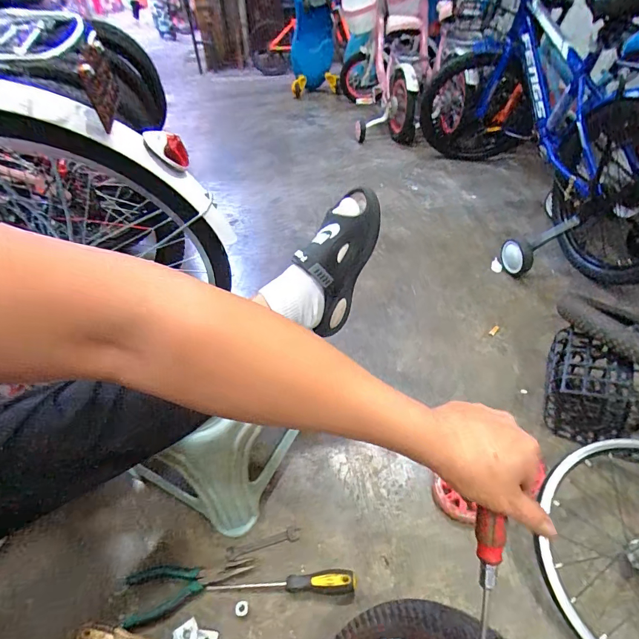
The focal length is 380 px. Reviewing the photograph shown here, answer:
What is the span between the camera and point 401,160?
170.5 centimetres

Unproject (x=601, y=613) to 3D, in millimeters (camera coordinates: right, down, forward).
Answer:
(411, 429, 548)

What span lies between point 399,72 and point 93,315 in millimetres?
2140

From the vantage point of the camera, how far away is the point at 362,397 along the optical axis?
27.4 cm

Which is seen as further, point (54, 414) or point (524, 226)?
point (524, 226)

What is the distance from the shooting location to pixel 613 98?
2.963 ft

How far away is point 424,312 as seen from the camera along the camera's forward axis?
3.237ft

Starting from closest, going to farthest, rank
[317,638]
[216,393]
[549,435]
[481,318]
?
[216,393], [317,638], [549,435], [481,318]

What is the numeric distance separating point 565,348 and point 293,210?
3.408 feet

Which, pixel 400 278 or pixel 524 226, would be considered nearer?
pixel 400 278

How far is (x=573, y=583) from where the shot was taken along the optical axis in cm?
56.7

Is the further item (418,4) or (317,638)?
(418,4)

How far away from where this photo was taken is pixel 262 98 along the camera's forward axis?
238.5 centimetres

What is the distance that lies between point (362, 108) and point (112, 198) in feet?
6.434

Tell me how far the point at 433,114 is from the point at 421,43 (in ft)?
1.770

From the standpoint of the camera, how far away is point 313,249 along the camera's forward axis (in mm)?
638

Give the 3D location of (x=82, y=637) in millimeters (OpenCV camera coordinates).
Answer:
(-320, 429, 508)

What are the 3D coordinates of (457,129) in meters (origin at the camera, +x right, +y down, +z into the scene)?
(0.620, -0.850, 1.687)

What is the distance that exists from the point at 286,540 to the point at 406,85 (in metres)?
1.845

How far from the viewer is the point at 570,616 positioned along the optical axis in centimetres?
50.6

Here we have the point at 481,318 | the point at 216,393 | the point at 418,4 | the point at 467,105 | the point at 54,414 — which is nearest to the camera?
the point at 216,393

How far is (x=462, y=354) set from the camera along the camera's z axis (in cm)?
88.7

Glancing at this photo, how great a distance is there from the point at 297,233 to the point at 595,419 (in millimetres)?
974
